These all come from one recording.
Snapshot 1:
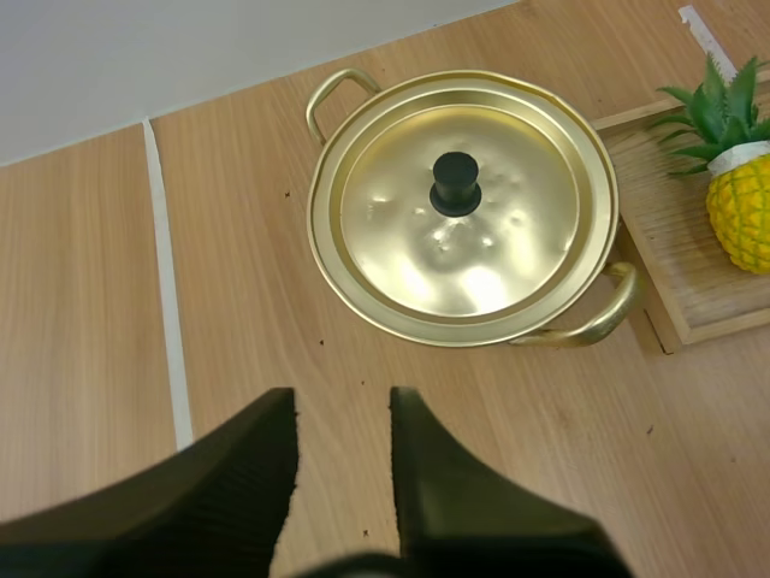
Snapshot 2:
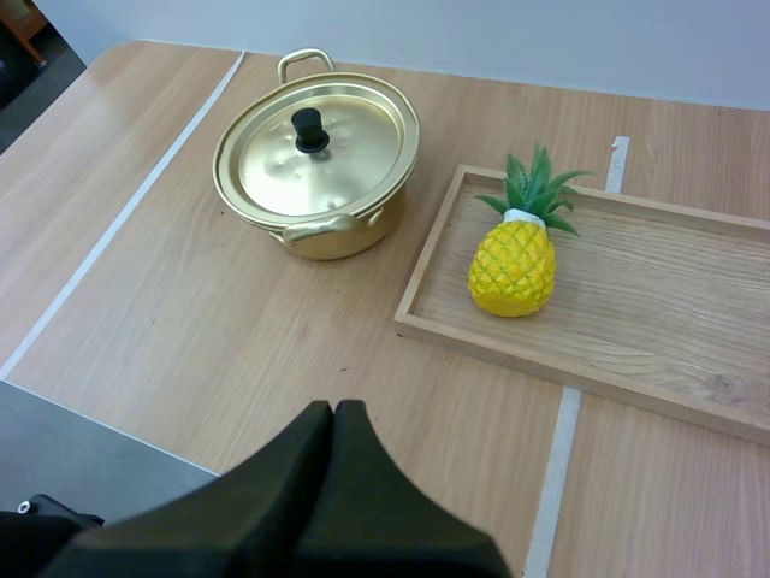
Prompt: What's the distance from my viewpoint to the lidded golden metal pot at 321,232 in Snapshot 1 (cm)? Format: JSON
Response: {"result_cm": 26.9}

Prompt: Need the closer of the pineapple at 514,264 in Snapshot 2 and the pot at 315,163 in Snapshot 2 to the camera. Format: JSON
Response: {"result": "pineapple"}

